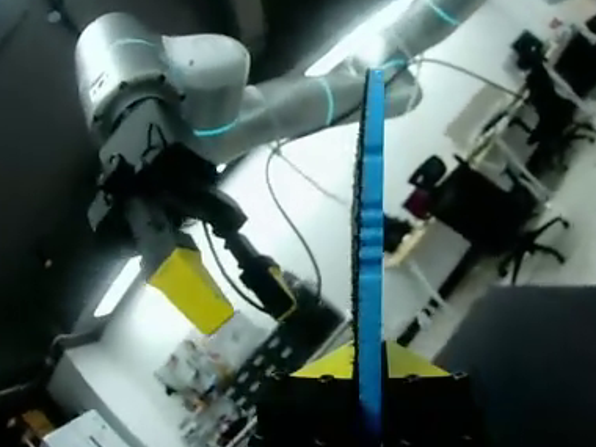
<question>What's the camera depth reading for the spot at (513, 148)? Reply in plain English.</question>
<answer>About 3.10 m from the camera.</answer>
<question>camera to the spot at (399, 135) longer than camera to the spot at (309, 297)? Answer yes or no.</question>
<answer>Yes</answer>
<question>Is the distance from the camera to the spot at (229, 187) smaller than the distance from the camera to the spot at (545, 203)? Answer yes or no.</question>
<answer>No</answer>
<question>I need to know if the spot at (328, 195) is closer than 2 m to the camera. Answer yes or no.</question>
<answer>No</answer>
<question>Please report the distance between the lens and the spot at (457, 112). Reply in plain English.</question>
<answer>3.21 m or so.</answer>
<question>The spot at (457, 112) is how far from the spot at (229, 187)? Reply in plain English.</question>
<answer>About 2.58 m.</answer>
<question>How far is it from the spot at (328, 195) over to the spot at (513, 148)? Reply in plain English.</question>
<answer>Somewhere around 2.20 m.</answer>
